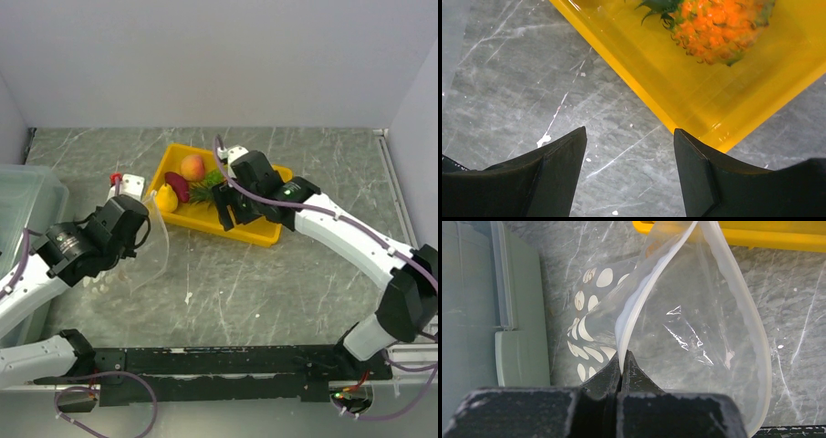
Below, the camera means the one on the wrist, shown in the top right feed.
measured fingertip distance to the pineapple at (716, 32) (cm) = 14.2
